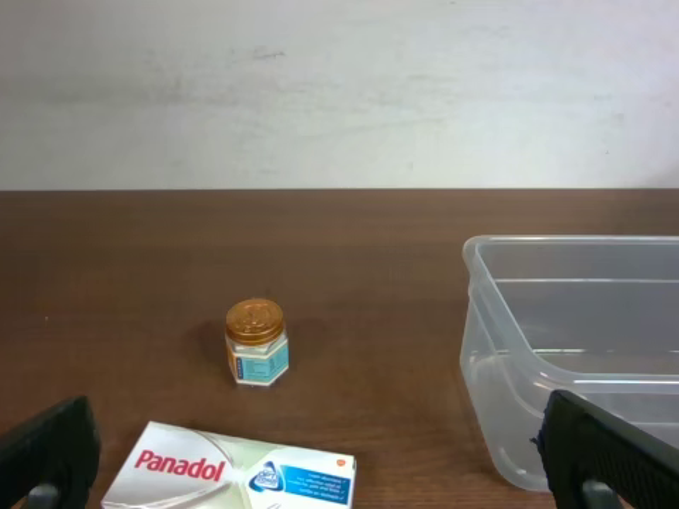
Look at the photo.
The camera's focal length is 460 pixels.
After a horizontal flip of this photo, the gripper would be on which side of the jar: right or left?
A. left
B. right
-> A. left
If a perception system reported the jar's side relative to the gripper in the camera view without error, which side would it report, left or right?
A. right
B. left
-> B. left
